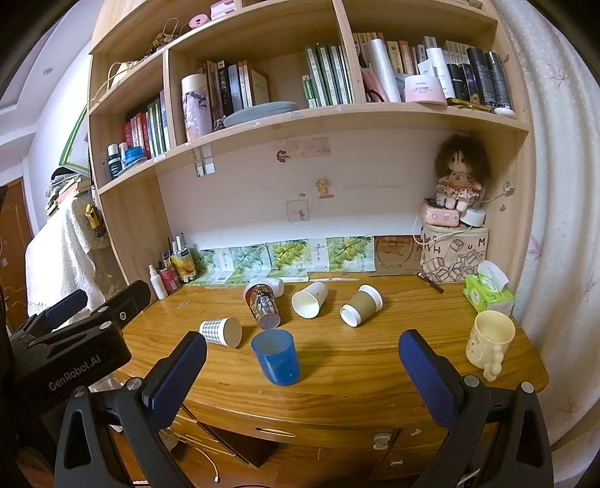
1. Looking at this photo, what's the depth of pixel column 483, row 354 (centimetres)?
29.3 centimeters
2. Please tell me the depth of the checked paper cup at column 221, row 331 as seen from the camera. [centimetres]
45.6 centimeters
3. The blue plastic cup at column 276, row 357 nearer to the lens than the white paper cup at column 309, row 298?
yes
